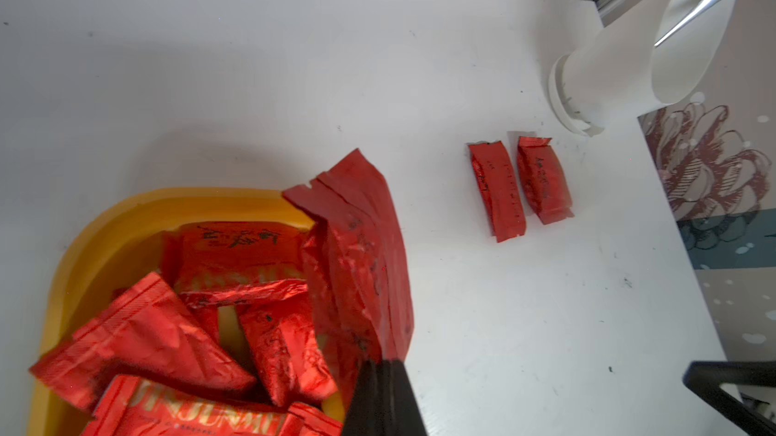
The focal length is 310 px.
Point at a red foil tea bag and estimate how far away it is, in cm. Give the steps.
Location: (543, 180)
Opposite edges: (530, 137), (555, 221)
Apparent size = √((555 − 530)² + (221 − 137)²) = 88 px
Real size ≈ 10.1 cm
Distance = focal length × real size ÷ apparent size = 310 × 10.1 ÷ 88 = 35.6 cm
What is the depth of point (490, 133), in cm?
37.7
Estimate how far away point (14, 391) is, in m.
0.173
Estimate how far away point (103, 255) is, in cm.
16.0
